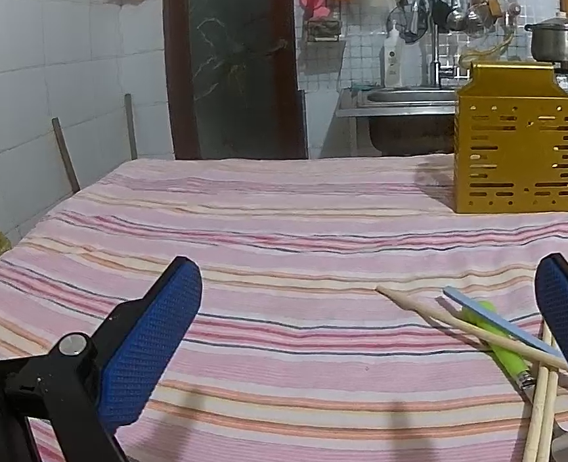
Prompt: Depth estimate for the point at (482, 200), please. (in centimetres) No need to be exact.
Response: About 41 cm from the camera.

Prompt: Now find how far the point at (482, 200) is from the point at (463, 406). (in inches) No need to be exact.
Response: They're about 11 in apart.

